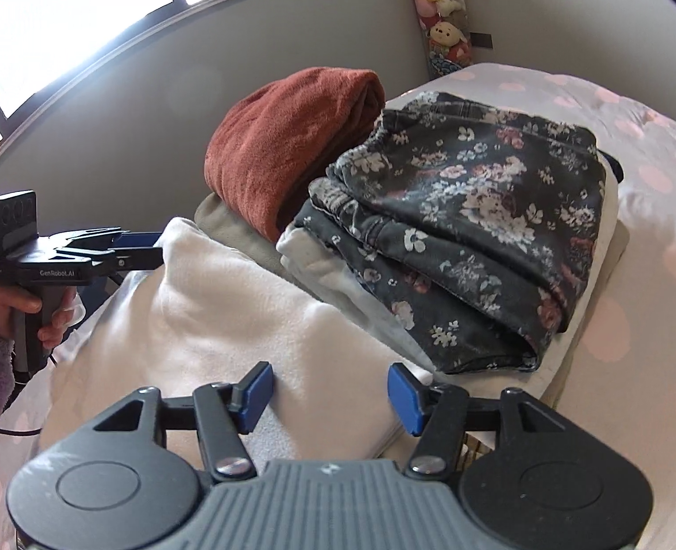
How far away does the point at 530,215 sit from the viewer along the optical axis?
220 millimetres

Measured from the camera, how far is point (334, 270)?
0.275m

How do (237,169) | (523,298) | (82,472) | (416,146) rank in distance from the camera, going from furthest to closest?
1. (237,169)
2. (416,146)
3. (523,298)
4. (82,472)

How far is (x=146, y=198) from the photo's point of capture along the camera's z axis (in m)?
1.139

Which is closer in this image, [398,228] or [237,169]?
[398,228]

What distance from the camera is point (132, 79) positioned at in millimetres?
868

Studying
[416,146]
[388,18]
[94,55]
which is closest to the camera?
[416,146]

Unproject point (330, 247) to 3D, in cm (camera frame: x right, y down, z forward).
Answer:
(-0.6, -2.2, 26.5)

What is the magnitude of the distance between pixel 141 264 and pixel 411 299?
0.211 m

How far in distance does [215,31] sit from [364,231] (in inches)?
49.01

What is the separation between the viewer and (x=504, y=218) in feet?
0.705

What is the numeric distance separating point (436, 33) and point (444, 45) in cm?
8.0

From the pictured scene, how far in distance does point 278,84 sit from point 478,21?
5.348 feet

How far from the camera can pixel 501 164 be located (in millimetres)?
242

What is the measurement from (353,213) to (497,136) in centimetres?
15.7

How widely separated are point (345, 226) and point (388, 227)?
0.038 m

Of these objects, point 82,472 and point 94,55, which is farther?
point 94,55

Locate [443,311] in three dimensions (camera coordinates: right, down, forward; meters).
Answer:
(0.069, 0.023, 0.208)

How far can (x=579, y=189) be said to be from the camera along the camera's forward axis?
0.225m

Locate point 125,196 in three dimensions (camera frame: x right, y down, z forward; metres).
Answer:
(-0.821, -0.313, 1.076)

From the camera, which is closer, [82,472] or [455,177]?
[82,472]

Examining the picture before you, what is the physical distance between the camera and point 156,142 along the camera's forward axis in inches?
41.52

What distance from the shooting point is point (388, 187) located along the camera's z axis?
0.261 metres
